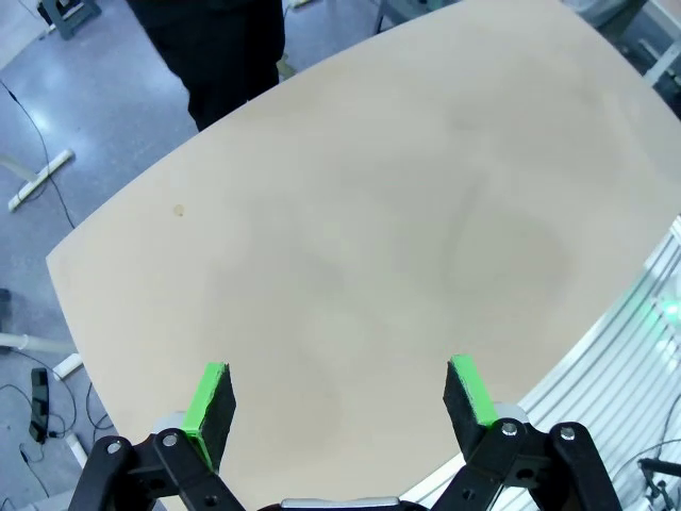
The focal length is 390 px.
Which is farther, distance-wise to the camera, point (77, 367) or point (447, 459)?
point (77, 367)

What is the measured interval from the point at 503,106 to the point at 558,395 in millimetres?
506

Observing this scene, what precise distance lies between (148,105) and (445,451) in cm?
193.8

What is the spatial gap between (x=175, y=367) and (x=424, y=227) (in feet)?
1.28

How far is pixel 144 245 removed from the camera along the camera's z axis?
525 mm

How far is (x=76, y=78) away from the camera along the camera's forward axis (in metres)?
1.78

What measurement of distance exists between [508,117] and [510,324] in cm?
33.4

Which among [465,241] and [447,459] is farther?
[465,241]

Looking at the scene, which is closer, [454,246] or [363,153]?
[454,246]

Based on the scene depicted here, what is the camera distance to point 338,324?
489 mm

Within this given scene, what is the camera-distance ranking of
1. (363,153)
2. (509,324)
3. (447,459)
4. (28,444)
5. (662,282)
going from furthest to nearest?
1. (28,444)
2. (662,282)
3. (363,153)
4. (509,324)
5. (447,459)

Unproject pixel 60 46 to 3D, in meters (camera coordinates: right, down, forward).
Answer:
(-1.972, -1.538, 1.899)

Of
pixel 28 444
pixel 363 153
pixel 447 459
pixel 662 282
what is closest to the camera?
pixel 447 459

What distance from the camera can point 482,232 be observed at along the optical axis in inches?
20.19

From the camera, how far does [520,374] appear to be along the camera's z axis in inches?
18.17

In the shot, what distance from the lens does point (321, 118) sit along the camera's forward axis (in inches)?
22.33

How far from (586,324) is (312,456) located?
0.42m

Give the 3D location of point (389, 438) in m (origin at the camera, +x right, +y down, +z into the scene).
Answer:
(0.065, 0.220, 0.450)

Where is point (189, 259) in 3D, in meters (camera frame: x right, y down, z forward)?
(-0.209, -0.006, 0.517)

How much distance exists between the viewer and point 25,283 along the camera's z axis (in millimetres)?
1464

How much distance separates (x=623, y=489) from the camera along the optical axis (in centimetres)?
51.6

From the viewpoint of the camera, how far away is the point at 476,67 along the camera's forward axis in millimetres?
589

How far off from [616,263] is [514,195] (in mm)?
203
